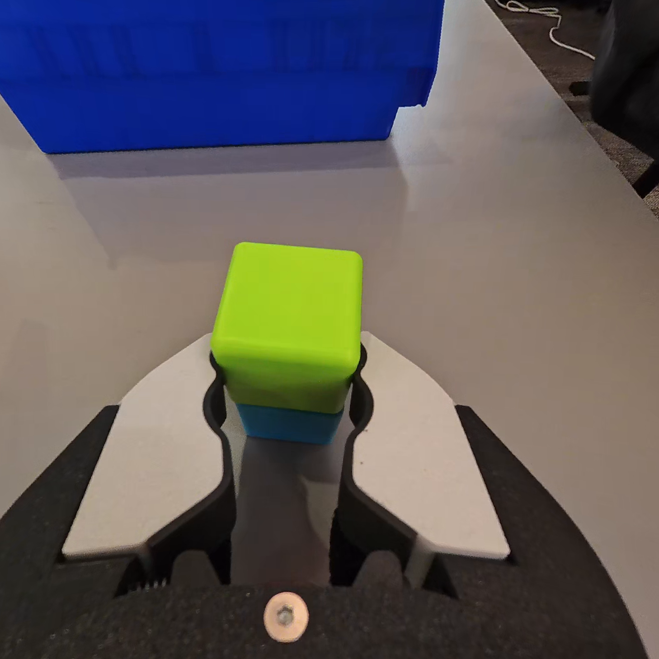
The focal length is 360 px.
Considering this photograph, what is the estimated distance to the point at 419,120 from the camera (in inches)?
12.93

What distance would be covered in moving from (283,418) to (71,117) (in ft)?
0.867

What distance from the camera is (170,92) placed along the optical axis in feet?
0.811

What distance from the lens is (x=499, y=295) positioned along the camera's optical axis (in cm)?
22.8

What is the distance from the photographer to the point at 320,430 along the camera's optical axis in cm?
14.6

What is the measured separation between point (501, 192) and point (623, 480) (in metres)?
0.197

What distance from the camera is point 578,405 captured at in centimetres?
19.2

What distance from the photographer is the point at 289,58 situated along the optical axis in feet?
0.798

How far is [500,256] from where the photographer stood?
0.247 metres

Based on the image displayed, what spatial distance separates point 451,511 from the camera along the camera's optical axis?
66 mm

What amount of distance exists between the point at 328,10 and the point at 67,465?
0.872ft

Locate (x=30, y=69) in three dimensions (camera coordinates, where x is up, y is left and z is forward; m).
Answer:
(0.156, 0.183, 0.219)

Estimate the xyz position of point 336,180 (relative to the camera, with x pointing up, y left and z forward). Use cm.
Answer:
(10.5, -0.3, 27.7)

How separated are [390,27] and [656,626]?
0.319 meters

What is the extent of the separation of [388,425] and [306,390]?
3.4 centimetres

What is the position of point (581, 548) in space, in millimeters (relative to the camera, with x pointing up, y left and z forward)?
(-37, -42, 63)

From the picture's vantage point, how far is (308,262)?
4.49 inches
